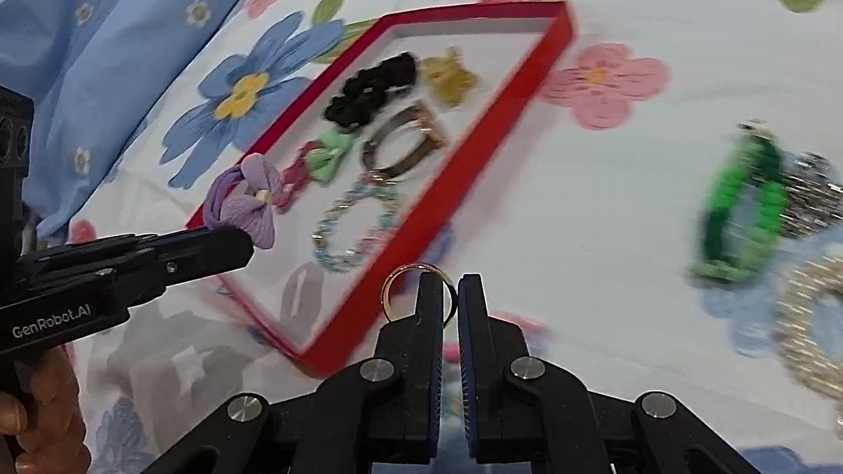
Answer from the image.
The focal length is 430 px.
(1) Which of the black scrunchie or the purple hair clip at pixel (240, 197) survives longer if the picture is cropped upward from its bottom?
Solution: the black scrunchie
(2) If this photo were converted to a disparity image with closer points shown lighter, which would be lighter, the black scrunchie or the purple hair clip?
Solution: the purple hair clip
(3) To stretch a string straight from the camera to one object, which needs the shorter string, the black scrunchie or the purple hair clip?
Solution: the purple hair clip
(4) If the photo were flipped horizontally, which side would the purple hair clip be on, left or right?
Solution: right
(5) Scanning this photo from top to bottom, which of the black scrunchie or the purple hair clip do you reach last?
Solution: the purple hair clip
